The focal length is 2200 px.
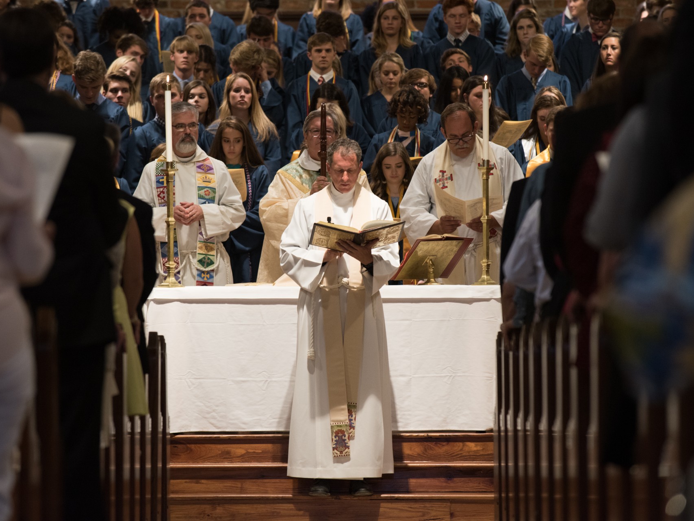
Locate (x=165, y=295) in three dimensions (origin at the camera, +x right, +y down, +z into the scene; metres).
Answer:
(-1.05, 0.20, 12.70)

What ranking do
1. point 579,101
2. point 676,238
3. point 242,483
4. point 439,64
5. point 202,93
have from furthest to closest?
point 439,64 > point 202,93 > point 242,483 > point 579,101 > point 676,238

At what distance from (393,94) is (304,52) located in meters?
5.03

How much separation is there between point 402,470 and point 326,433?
1.80 ft

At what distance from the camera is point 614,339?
153 inches

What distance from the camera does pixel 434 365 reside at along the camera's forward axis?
504 inches

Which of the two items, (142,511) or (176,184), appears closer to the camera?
(142,511)

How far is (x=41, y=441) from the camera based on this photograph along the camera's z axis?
603 cm

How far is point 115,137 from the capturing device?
25.8 ft

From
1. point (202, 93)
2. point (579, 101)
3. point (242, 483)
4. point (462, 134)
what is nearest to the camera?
point (579, 101)

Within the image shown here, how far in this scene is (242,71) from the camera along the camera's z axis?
2031 cm

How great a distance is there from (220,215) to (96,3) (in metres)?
10.4

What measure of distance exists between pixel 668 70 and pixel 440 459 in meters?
8.04

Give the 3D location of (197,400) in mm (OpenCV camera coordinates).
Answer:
(-867, 811, 12713)

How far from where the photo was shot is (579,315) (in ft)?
22.7

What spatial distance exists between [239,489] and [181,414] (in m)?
0.61

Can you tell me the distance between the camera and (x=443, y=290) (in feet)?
42.0

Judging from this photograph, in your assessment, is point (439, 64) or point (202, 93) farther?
point (439, 64)

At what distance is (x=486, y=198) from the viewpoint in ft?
42.5

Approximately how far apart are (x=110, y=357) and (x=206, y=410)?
18.9ft

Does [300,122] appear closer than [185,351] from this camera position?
No

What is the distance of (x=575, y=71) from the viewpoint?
71.3 feet

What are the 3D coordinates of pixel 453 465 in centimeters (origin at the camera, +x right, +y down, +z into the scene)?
(60, 116, 1241)
